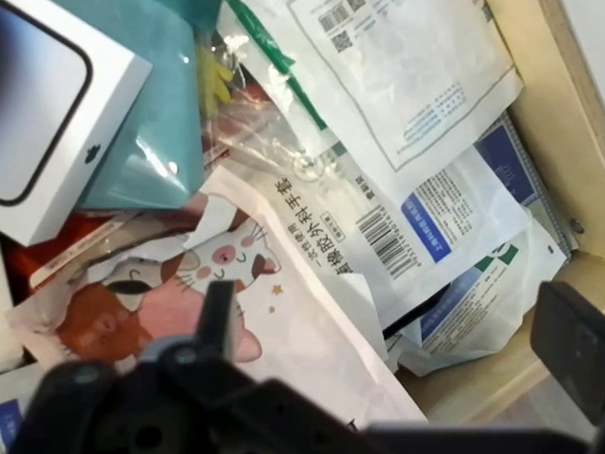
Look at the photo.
Relative to the camera, the pale pink printed plastic bag at (304, 336) sits at a depth of 11 inches.
The distance between the lens and the spot at (513, 308) is 15 inches.
The image puts the spot at (50, 215) at a depth of 10 inches.
The straight-line distance between the spot at (477, 95) and the pale pink printed plastic bag at (304, 336) is 7 inches.
